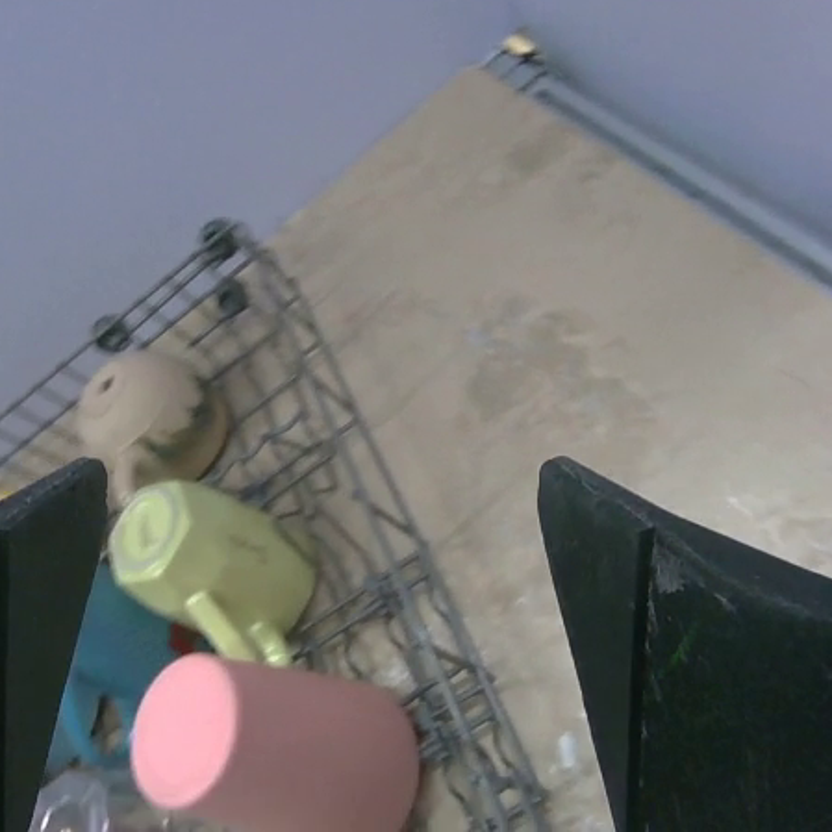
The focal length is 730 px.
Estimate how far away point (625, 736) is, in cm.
10.8
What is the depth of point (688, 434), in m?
0.383
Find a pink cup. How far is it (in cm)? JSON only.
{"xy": [247, 747], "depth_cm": 28.7}
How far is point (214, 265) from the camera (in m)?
0.583
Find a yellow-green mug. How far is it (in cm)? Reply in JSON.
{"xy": [206, 558], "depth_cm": 39.6}
